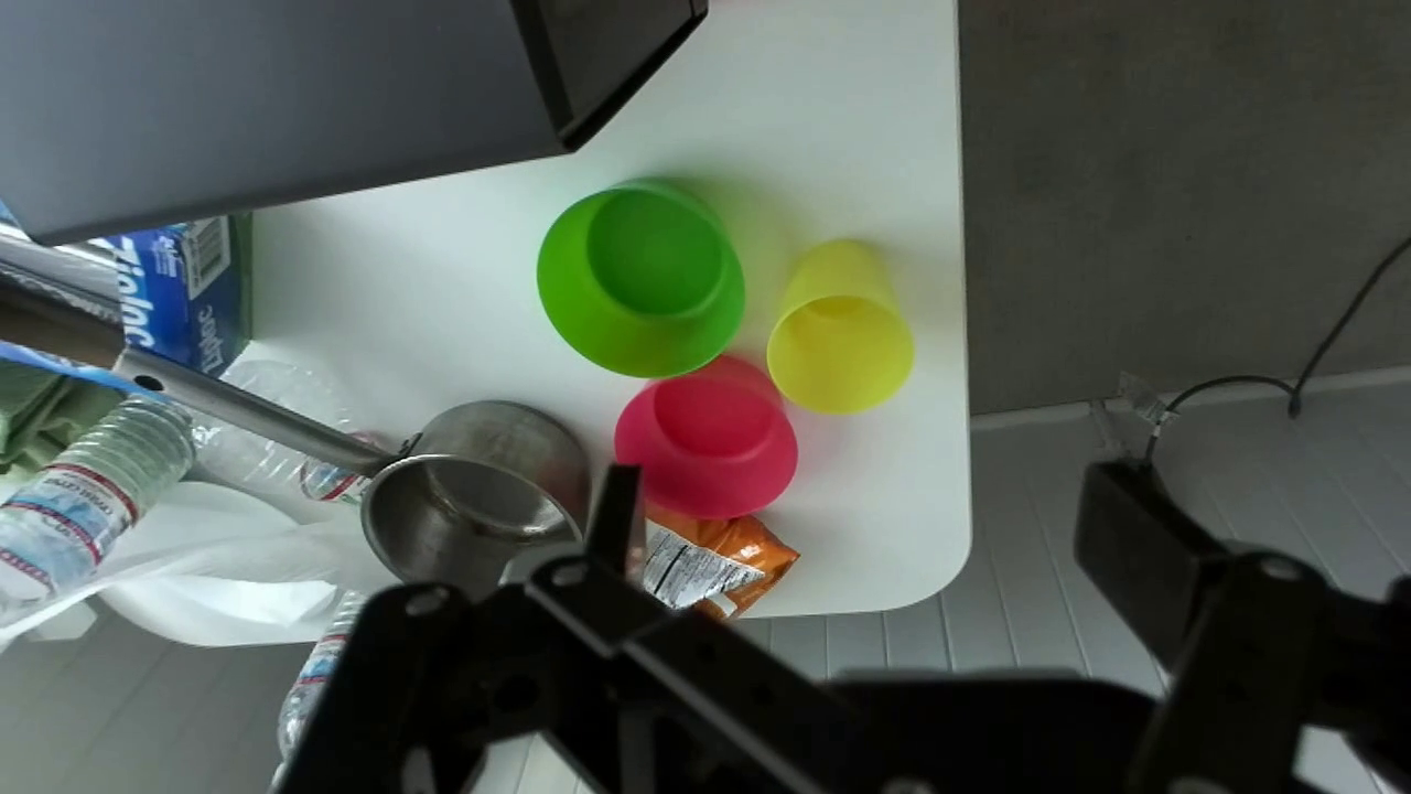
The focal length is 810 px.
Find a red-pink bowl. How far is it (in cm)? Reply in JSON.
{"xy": [708, 439], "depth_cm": 56.2}
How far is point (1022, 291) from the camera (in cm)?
130.0
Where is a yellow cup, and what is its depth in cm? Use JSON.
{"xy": [840, 354], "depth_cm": 48.4}
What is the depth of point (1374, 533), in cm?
101.5
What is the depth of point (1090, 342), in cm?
133.8
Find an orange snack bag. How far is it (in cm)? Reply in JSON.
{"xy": [712, 560], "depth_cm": 57.8}
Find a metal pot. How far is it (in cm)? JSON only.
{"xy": [477, 497], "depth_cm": 61.9}
